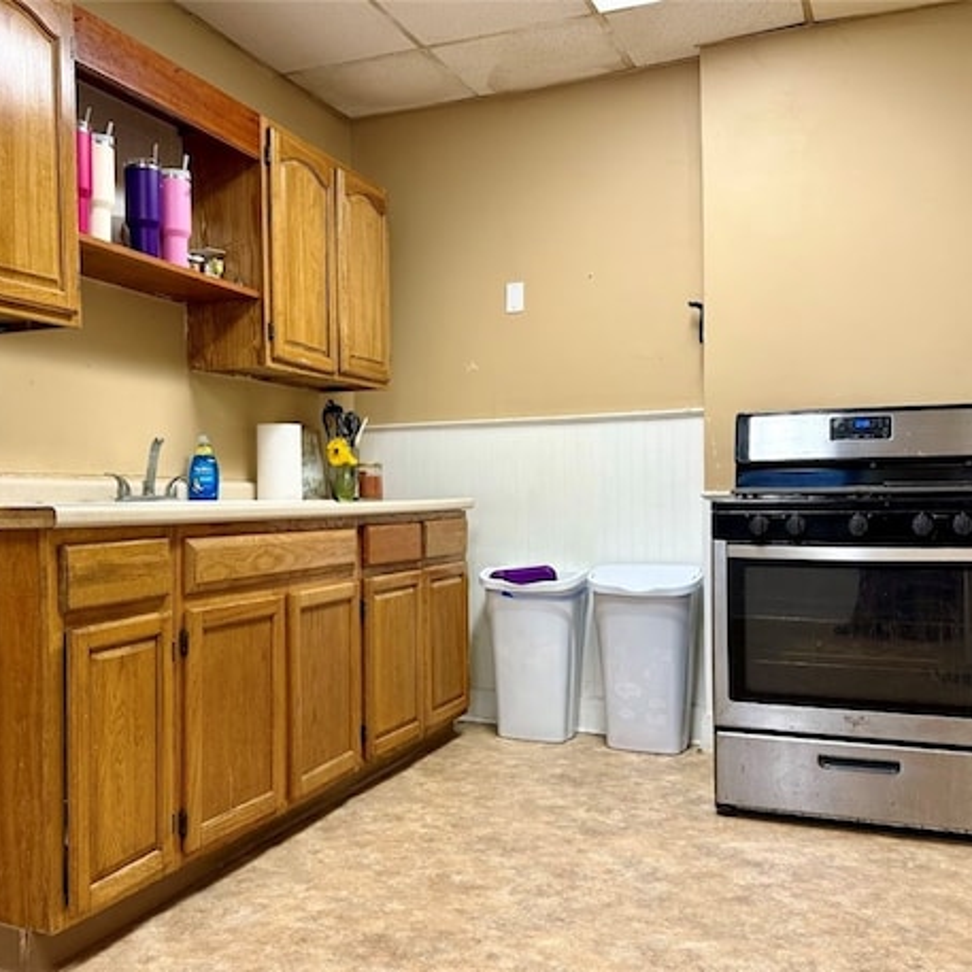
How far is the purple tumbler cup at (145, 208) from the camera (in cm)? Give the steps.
Edge pixels: (142, 159), (143, 252)
True span ≈ 26.7 cm
Span in pixels = √((143 - 142)² + (252 - 159)²) = 93 px
Focal length ≈ 930 px
Distance = focal length × true span / span in pixels = 930 × 26.7 / 93 = 267.0 cm
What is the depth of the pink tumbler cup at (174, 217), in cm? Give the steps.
Edge pixels: (176, 167), (176, 265)
True span ≈ 28.6 cm
Span in pixels = 265 - 167 = 98 px
Distance = focal length × true span / span in pixels = 930 × 28.6 / 98 = 271.4 cm
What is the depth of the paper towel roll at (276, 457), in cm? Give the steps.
Edge pixels: (279, 422), (279, 501)
True span ≈ 28.5 cm
Span in pixels = 501 - 422 = 79 px
Distance = focal length × true span / span in pixels = 930 × 28.5 / 79 = 335.5 cm
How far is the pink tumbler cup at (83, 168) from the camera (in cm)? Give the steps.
Edge pixels: (84, 118), (83, 233)
True span ≈ 30.0 cm
Span in pixels = √((84 - 83)² + (233 - 118)²) = 115 px
Distance = focal length × true span / span in pixels = 930 × 30.0 / 115 = 242.6 cm
